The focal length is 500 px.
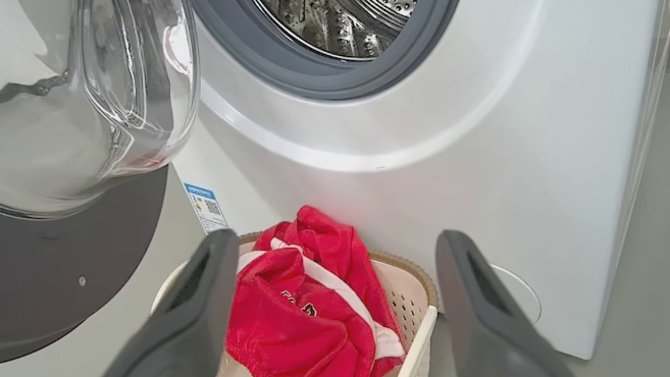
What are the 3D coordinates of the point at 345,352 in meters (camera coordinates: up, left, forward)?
(-0.158, -0.009, 0.495)

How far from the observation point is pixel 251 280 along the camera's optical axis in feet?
1.562

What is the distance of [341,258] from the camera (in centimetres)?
56.0

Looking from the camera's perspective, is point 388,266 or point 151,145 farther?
point 388,266

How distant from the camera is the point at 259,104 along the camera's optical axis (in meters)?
0.588

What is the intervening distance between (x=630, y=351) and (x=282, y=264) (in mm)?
389

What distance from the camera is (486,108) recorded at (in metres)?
0.417

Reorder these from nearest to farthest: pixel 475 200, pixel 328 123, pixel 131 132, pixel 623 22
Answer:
pixel 623 22 < pixel 131 132 < pixel 475 200 < pixel 328 123

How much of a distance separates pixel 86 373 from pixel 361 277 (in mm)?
402

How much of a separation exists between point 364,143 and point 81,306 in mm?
307

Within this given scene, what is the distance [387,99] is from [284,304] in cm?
22.0

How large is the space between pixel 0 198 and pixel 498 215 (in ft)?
1.311

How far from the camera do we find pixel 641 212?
2.339ft

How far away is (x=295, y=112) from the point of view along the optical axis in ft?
1.853

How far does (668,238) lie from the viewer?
26.39 inches

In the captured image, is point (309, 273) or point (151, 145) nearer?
point (151, 145)

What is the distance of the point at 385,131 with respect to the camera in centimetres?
51.1

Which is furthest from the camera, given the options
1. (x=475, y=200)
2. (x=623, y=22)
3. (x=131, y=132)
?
(x=475, y=200)

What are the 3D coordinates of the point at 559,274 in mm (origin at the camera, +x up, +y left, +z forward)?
(-80, -209, 479)

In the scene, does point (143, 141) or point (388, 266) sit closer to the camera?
point (143, 141)

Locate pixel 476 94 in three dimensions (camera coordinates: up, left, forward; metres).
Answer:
(0.080, -0.120, 0.427)

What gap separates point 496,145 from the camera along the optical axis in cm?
43.1

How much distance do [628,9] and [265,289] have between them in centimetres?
36.7
